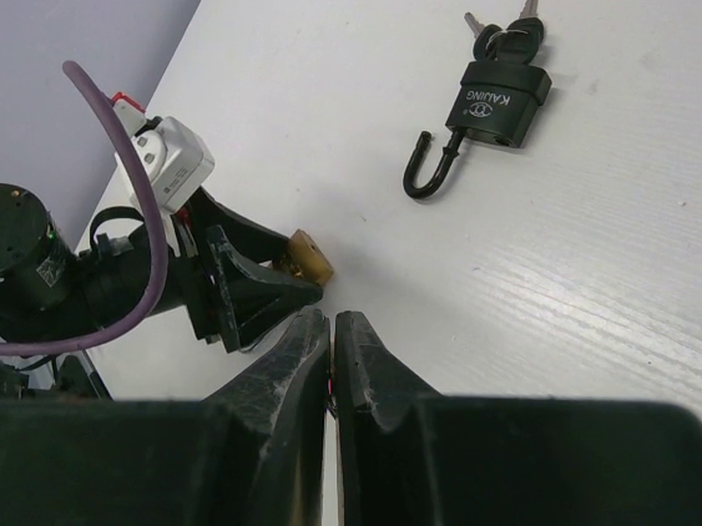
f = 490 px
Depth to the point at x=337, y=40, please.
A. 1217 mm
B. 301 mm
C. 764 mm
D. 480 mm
D. 480 mm
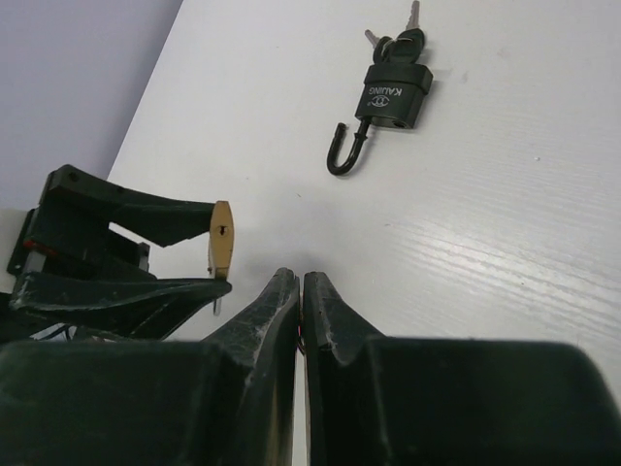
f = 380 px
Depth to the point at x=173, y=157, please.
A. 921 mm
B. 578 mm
B. 578 mm
